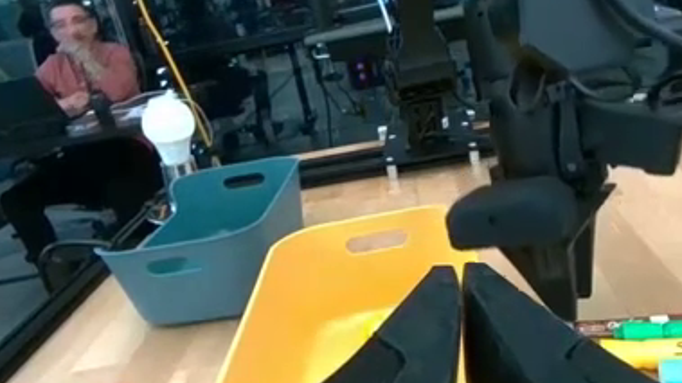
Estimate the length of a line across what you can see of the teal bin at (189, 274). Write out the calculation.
Real size ≈ 19.2 cm
Edges: (139, 310), (297, 166)
Size in pixels = √((297 - 139)² + (310 - 166)²) = 214 px
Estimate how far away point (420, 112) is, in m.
0.749
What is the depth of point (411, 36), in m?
0.675
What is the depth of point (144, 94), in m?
2.539
